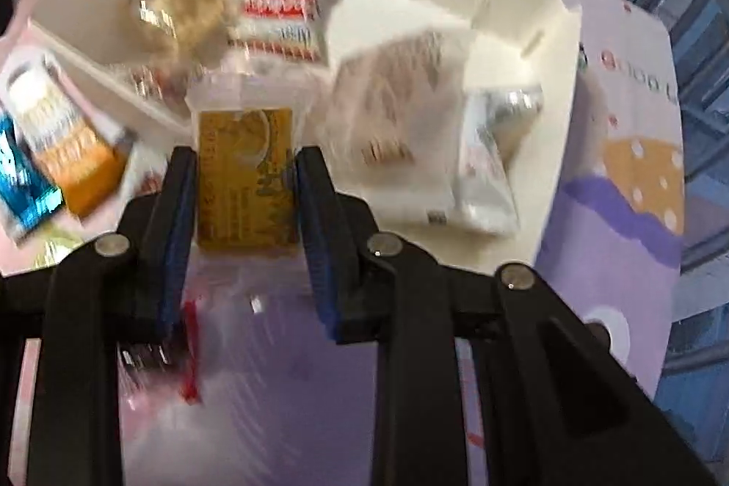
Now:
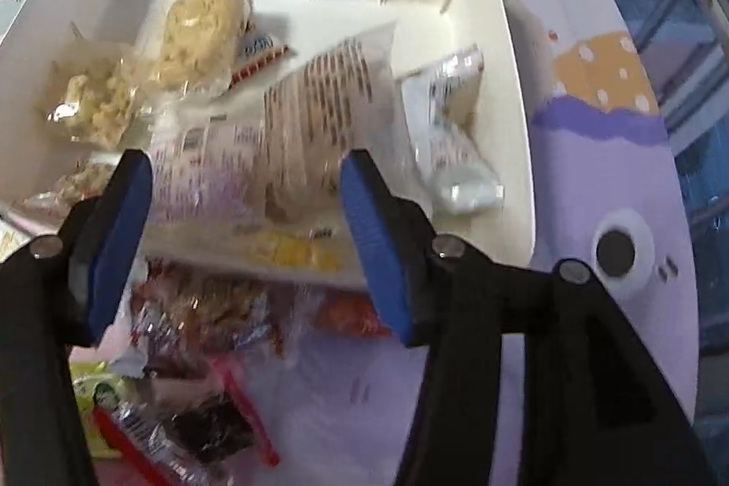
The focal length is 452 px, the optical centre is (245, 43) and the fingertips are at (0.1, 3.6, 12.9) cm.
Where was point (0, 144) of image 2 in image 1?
[84, 9]
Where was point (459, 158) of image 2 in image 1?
[490, 175]
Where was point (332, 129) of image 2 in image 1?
[389, 104]
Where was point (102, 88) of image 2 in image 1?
[191, 5]
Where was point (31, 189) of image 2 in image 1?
[101, 58]
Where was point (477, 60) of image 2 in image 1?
[537, 101]
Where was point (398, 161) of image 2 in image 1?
[440, 153]
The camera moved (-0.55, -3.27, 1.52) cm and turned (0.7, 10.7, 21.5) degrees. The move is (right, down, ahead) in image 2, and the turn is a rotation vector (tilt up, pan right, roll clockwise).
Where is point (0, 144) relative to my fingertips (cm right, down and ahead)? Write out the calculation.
In image 1: (84, 9)
Lens distortion: too large to triangulate
Depth by eye ≈ 25.7 cm
Right of the camera ≈ -15.9 cm
Down from the camera ≈ 6.5 cm
Offset = (right, down, depth) - fingertips = (-15.9, 6.5, 25.7) - (0.1, 3.6, 12.9) = (-16.0, 2.9, 12.8) cm
Would closing now pinch that exact spot? no
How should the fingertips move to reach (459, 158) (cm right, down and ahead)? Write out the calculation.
In image 1: (490, 175)
Lens distortion: too large to triangulate
Depth by eye ≈ 21.5 cm
Right of the camera ≈ 11.4 cm
Down from the camera ≈ 6.1 cm
Offset = (right, down, depth) - fingertips = (11.4, 6.1, 21.5) - (0.1, 3.6, 12.9) = (11.3, 2.5, 8.6) cm
Would closing now pinch that exact spot? no
